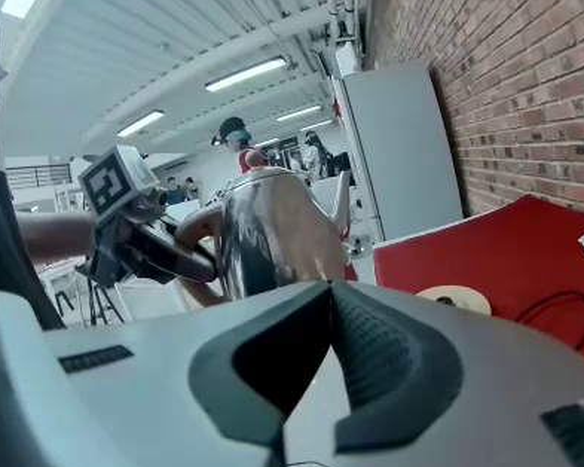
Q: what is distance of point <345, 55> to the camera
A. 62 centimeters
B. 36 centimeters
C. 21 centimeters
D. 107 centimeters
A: D.
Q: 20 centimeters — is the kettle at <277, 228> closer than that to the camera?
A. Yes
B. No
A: B.
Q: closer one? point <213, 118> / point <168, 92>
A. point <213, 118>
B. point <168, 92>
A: B.
